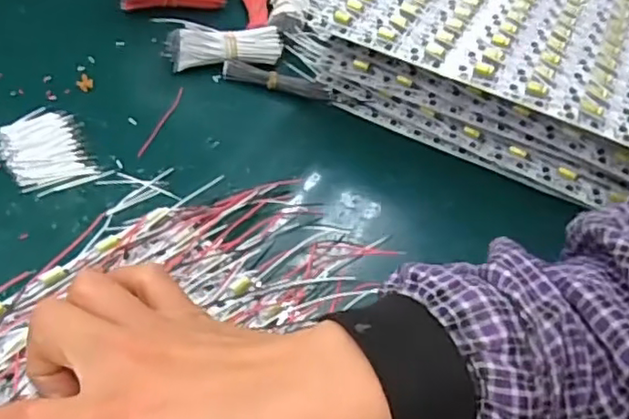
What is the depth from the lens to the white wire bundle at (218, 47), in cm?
51.1
